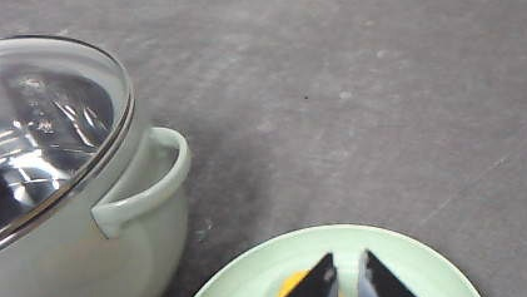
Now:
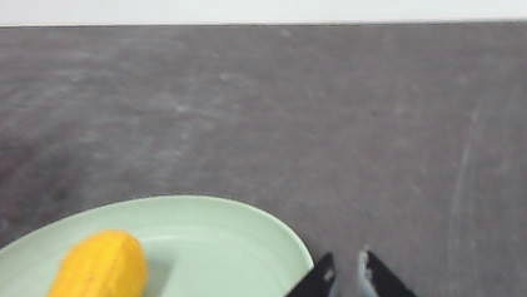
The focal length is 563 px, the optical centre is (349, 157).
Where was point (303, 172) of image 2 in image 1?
[470, 192]
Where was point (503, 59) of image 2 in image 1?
out of view
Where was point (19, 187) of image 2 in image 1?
[214, 182]
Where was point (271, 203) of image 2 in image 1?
[441, 228]
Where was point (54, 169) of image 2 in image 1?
[241, 163]
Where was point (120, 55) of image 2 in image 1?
[278, 17]
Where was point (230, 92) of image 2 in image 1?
[389, 76]
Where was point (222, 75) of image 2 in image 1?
[379, 52]
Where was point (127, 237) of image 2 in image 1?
hidden
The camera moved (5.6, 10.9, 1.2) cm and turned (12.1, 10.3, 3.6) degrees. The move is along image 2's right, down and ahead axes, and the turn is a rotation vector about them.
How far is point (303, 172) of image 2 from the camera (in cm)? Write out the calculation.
Match in image 1: (470, 192)
Lens distortion: small
With the camera's turn undone = (470, 192) rotated by (-12.1, -10.3, -3.6) degrees = (375, 308)
Shift in y = 308 − 172 = 136 px
Pixels from centre = 308 − 157 = 151 px
Depth = (focal length × move down − pixels from centre × move ahead) ÷ shift = (563 × 10.9 − 151 × 1.2) ÷ 136 = (6136.7 − 181.2) ÷ 136 = 5955.5 ÷ 136 = 43.8 cm
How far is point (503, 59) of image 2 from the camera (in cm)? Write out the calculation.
Match in image 1: out of view, so can't triangulate
Estimated depth ≈ 62.7 cm
